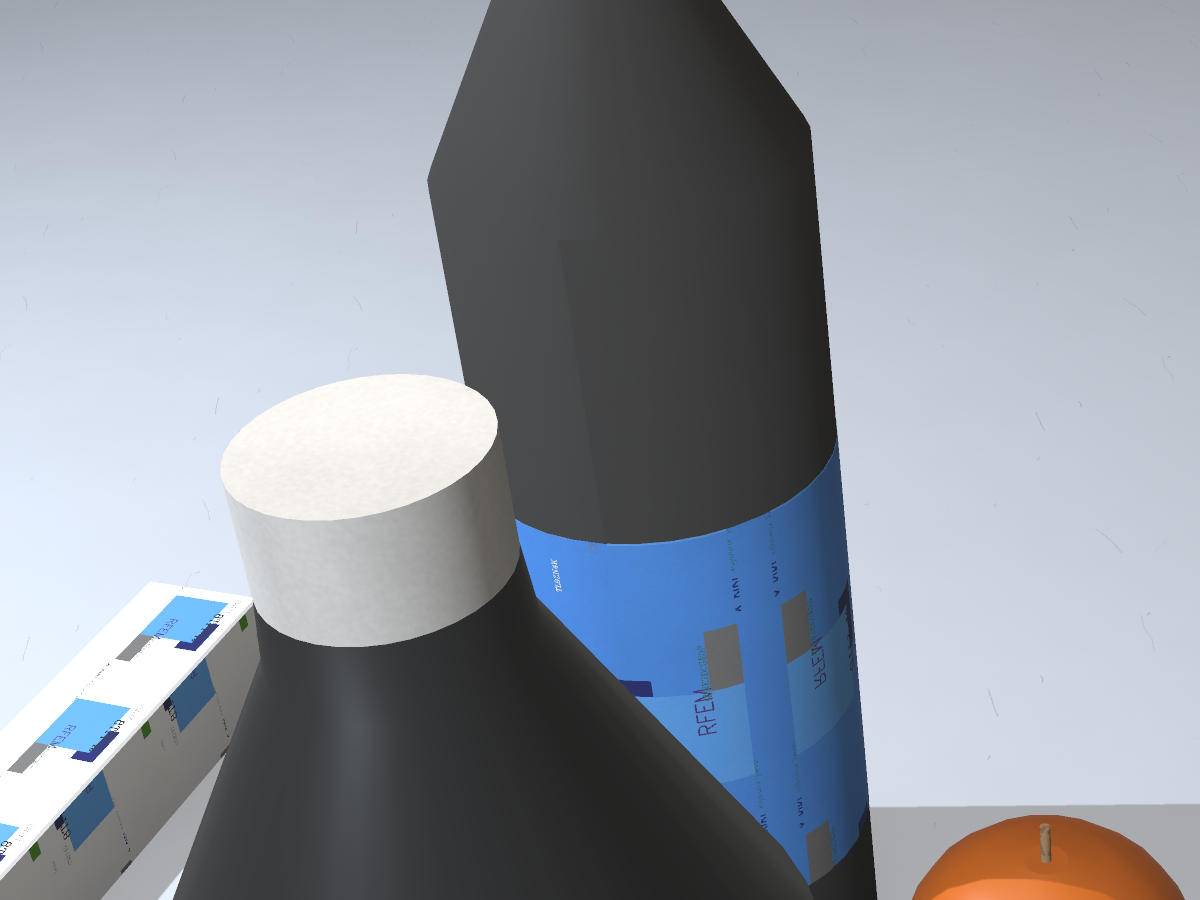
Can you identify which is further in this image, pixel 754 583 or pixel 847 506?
pixel 847 506

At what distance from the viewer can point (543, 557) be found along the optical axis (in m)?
0.505

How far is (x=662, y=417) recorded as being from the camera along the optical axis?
473 mm

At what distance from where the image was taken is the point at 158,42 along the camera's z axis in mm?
1326

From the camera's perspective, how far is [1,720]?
2.401 ft

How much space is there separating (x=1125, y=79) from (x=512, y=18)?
0.689 metres

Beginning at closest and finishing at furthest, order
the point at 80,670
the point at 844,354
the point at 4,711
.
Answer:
1. the point at 80,670
2. the point at 4,711
3. the point at 844,354

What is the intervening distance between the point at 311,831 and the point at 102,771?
426 mm

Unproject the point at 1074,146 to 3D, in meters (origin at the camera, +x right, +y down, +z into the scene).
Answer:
(0.225, -0.144, 1.018)

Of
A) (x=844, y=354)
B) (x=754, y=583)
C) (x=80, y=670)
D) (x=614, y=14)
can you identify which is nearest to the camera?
(x=614, y=14)

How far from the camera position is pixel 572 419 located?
18.78 inches

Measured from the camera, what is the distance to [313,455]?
22.8cm

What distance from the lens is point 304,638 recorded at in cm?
22.7

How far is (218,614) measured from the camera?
0.700 meters

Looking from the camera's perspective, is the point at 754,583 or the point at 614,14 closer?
the point at 614,14

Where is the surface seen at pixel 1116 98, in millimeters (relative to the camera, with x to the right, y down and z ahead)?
(255, -174, 1060)

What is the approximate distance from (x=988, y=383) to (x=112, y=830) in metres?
0.382

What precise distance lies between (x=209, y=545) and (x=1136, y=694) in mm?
349

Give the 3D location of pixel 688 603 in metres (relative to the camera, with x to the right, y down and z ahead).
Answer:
(0.021, 0.036, 0.499)

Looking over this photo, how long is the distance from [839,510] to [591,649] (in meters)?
0.070

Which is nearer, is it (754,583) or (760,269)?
(760,269)

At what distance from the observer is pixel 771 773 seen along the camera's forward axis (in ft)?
1.738

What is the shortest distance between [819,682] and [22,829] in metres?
0.243
